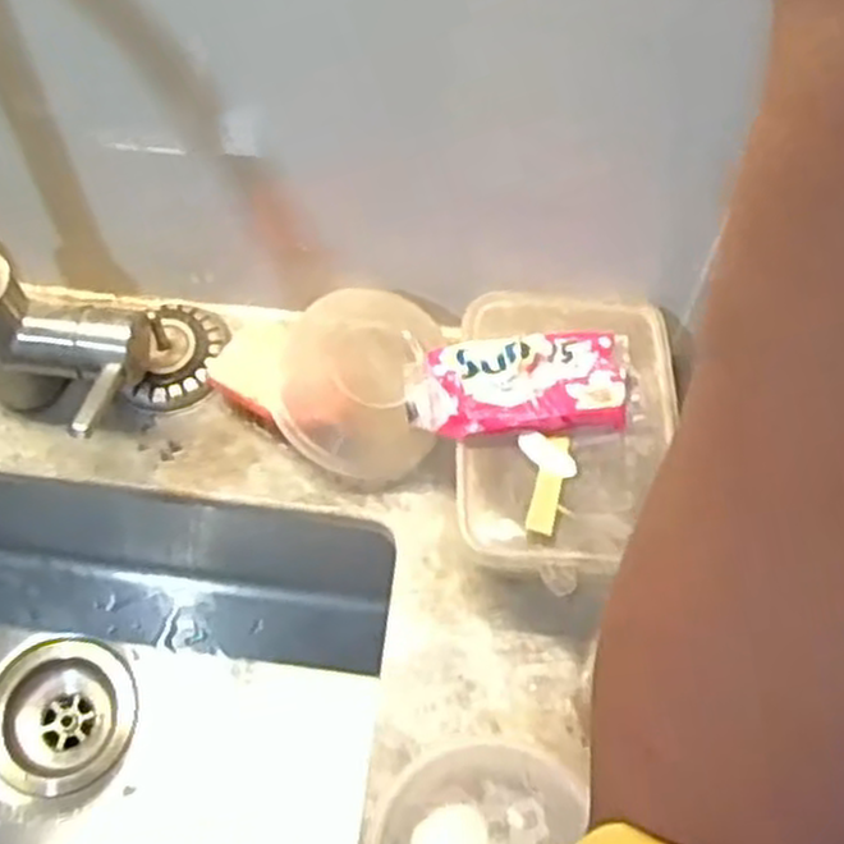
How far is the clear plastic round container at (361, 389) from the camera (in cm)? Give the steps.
Opposite edges: (364, 288), (364, 490)
Real span ≈ 12.5 cm
Span in the image = 490 − 288 = 202 px
Focal length ≈ 1020 px
Depth = focal length × real span / span in the image = 1020 × 12.5 / 202 = 63.1 cm
